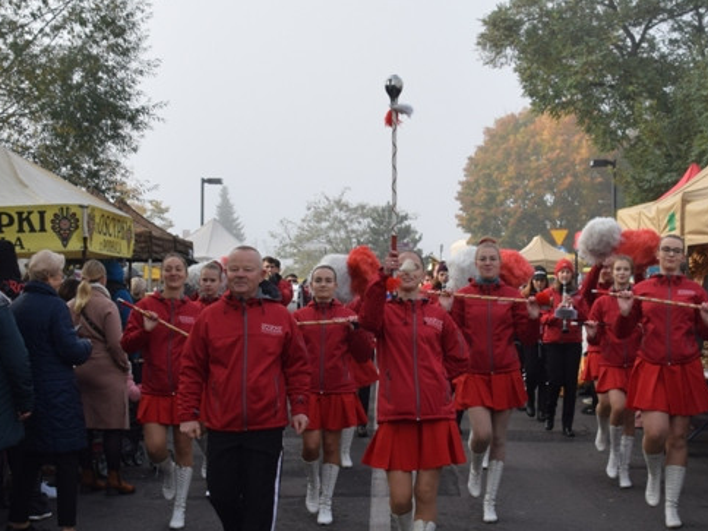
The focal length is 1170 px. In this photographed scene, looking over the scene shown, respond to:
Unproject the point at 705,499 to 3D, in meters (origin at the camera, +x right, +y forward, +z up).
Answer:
(2.92, 9.60, -1.94)

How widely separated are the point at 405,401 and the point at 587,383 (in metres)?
9.86

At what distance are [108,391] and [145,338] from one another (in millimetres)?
738

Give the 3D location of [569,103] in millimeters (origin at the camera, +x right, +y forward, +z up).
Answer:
(7613, 41931, 5691)

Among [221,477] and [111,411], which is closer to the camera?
[221,477]

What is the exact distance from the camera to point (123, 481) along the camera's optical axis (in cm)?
1043

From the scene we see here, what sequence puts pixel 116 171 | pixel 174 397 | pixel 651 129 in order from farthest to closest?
pixel 651 129
pixel 116 171
pixel 174 397

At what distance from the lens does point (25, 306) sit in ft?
26.3

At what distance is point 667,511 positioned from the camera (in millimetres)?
8462

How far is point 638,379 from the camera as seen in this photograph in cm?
892

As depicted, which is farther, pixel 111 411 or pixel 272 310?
pixel 111 411

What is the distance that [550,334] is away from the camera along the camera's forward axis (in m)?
13.2

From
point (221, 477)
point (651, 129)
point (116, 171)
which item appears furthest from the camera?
point (651, 129)

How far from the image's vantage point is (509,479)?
10.6 meters

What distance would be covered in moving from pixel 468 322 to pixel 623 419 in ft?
6.44

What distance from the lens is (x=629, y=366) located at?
10628mm

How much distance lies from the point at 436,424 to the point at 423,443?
0.14 meters

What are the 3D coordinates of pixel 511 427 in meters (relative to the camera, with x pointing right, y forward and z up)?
(1.98, 14.65, -2.05)

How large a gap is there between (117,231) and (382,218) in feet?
204

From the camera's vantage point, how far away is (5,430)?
7295 mm

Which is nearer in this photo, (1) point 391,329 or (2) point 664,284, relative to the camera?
(1) point 391,329

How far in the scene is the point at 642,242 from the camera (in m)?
11.4

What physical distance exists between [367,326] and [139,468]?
5.46 metres
